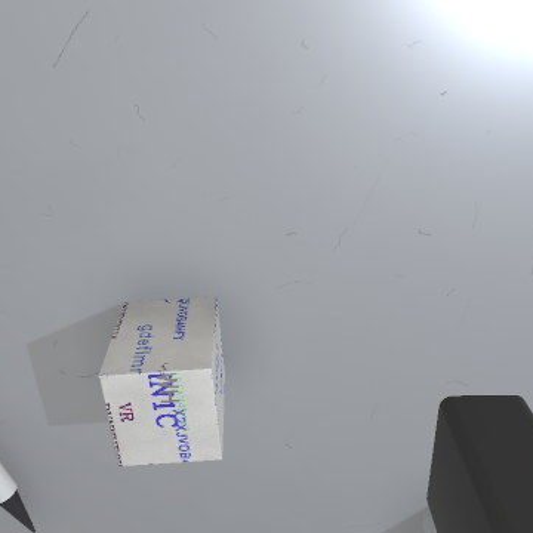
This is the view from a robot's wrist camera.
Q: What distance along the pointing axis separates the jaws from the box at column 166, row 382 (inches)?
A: About 7.1 inches.
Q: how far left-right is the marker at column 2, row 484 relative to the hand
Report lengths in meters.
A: Left 0.169 meters.
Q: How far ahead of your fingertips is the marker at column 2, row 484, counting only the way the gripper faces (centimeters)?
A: About 24.0 centimeters.
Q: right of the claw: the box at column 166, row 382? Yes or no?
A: No.
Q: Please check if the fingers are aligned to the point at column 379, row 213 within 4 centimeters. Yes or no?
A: No.
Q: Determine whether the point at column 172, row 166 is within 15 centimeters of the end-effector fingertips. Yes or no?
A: No.
